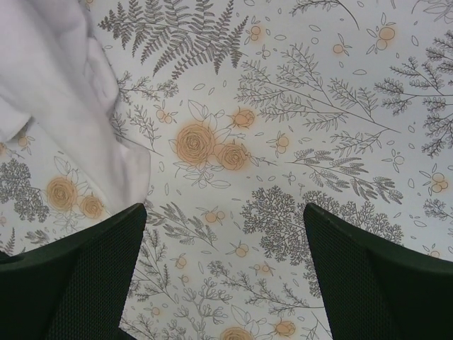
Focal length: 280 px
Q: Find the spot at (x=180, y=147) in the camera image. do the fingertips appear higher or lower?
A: Lower.
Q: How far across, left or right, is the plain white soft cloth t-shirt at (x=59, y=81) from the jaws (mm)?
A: Left by 159 millimetres.
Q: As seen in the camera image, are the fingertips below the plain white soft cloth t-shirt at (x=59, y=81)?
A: Yes.
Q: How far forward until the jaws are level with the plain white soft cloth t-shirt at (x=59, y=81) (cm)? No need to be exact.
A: About 15 centimetres.
